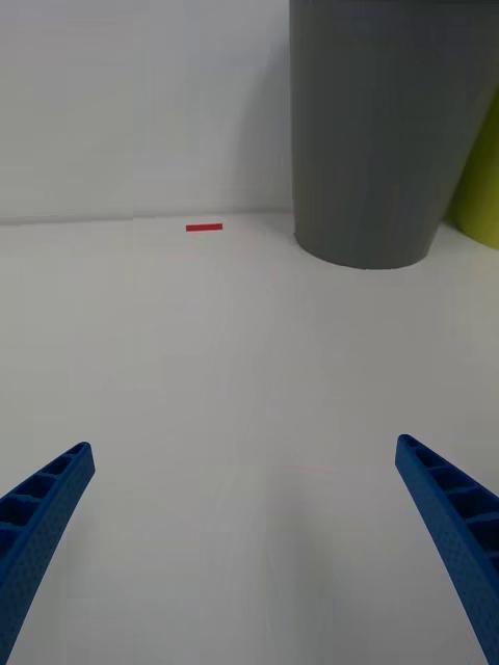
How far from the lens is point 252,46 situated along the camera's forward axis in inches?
16.87

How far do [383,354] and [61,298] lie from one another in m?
0.288

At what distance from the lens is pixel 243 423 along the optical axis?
258mm

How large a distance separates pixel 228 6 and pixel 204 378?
14.88 inches

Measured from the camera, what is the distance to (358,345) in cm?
32.3

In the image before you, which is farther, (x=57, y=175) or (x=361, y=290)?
(x=57, y=175)

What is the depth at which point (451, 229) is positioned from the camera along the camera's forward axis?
51.2 centimetres

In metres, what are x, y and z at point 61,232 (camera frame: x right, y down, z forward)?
(-0.229, -0.126, 0.499)

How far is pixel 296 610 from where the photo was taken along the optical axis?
0.573ft

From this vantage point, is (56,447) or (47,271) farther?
(47,271)

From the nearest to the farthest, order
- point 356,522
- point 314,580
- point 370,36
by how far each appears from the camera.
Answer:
point 314,580, point 356,522, point 370,36

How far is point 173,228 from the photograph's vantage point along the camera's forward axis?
511 millimetres

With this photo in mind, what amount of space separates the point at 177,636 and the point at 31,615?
0.209 feet

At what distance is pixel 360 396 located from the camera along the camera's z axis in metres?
0.277

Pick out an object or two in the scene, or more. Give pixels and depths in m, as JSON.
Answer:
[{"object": "gray bin", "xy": [386, 126], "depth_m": 0.335}]

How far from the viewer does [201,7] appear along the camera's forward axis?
0.402m

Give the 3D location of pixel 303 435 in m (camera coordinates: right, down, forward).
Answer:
(0.034, 0.062, 0.250)

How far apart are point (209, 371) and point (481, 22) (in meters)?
0.312
